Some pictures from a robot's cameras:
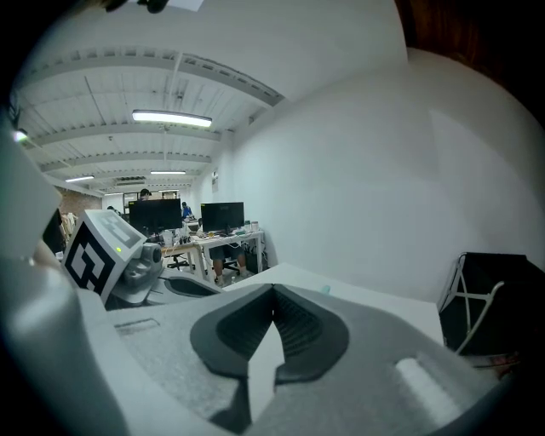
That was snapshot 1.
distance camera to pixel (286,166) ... 5 ft
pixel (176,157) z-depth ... 10 ft
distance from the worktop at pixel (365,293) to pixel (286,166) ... 5 ft
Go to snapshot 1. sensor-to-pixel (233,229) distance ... 6 ft
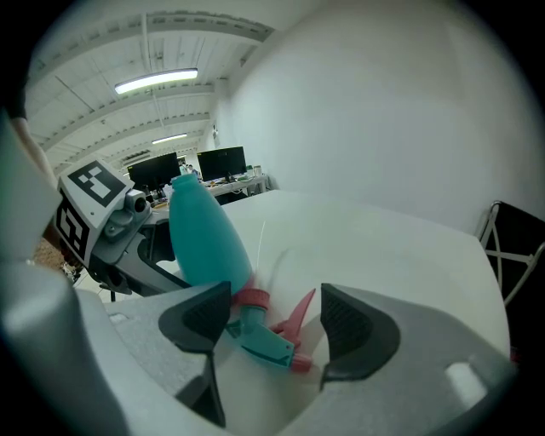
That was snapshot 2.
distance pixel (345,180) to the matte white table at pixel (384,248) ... 3 ft
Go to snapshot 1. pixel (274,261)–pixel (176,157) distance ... 14 ft
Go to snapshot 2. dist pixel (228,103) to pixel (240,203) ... 9 ft
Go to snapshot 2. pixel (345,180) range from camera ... 3 ft
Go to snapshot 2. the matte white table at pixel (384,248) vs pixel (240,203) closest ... the matte white table at pixel (384,248)
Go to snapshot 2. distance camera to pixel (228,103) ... 7 ft
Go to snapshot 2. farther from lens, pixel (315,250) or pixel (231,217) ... pixel (231,217)
